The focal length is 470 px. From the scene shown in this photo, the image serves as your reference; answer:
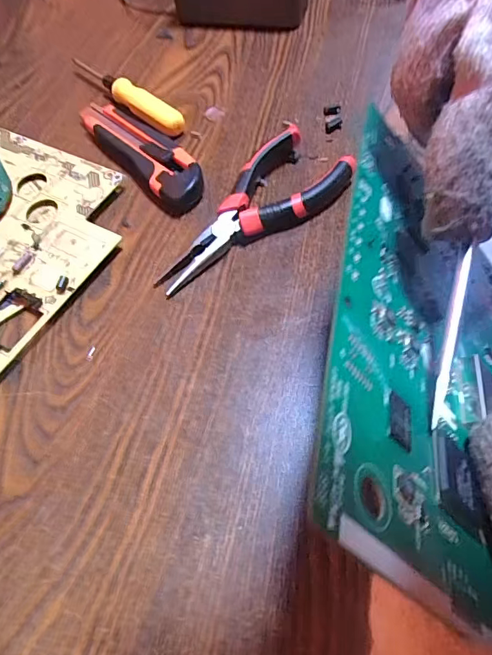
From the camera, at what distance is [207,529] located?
0.744ft

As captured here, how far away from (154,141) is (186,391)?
0.689 feet

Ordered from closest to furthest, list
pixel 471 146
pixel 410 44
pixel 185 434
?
1. pixel 471 146
2. pixel 410 44
3. pixel 185 434

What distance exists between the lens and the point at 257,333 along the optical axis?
284 millimetres

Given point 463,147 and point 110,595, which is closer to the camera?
point 463,147

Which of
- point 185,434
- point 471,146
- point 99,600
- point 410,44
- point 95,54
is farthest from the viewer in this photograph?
point 95,54

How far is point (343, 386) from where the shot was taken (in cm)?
9.9

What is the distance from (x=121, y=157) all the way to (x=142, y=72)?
12.0 centimetres

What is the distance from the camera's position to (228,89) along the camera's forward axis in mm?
421

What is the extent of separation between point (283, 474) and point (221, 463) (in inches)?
1.28

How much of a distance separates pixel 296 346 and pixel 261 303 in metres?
0.04

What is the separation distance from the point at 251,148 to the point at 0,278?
21.0 centimetres

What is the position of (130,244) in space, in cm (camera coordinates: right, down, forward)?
(-8.1, -5.8, 33.1)

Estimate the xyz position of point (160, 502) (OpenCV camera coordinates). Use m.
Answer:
(-0.043, 0.088, 0.236)

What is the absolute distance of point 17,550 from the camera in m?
0.23

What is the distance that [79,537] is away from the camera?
23.0 cm

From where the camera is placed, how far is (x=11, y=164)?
1.226 feet

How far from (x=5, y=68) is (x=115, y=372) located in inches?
15.27

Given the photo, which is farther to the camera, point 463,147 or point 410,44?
point 410,44

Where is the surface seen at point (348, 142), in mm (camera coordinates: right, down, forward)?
(78, -142, 359)

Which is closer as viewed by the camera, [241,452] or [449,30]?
[449,30]

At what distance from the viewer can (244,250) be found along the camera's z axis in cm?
31.9

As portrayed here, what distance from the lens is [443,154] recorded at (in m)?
0.12
